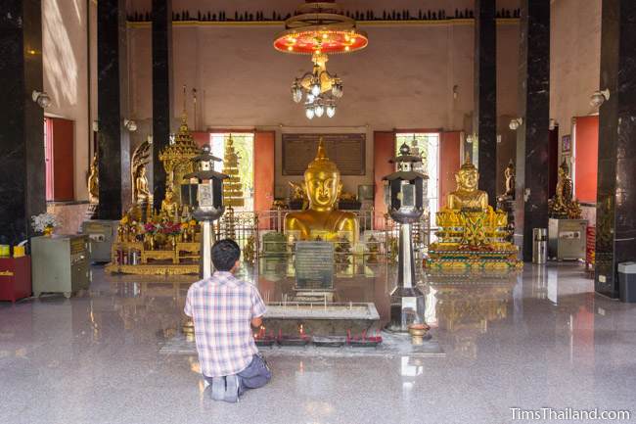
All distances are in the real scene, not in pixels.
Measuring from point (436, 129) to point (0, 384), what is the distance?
1453 centimetres

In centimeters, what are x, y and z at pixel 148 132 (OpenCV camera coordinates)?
(-454, -212, 1767)

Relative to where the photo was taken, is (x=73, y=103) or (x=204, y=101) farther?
(x=204, y=101)

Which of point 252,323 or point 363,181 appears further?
point 363,181

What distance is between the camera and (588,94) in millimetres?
13352

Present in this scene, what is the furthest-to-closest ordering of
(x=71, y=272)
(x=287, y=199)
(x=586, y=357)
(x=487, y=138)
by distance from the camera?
(x=287, y=199), (x=487, y=138), (x=71, y=272), (x=586, y=357)

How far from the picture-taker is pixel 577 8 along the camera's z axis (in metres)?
14.2

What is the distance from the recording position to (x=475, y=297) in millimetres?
7867

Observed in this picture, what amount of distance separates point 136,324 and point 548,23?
28.6 ft

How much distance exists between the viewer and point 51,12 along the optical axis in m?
13.6

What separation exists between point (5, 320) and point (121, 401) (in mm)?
3015

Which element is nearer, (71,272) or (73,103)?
(71,272)

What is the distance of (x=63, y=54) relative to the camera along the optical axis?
46.8ft

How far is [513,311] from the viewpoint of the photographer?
6.99 metres

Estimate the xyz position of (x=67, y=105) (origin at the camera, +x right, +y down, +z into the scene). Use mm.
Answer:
(-5465, -2322, 14398)

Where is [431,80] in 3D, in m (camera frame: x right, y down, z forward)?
(3.04, -3.49, 17.62)

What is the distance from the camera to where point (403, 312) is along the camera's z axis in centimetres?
594

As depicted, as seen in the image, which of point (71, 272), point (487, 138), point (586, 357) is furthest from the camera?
point (487, 138)

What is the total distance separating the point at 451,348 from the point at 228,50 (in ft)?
45.0

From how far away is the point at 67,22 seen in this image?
47.6 ft

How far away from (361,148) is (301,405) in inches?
546

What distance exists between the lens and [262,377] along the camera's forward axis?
4.46 m

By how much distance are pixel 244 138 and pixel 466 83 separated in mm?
6080
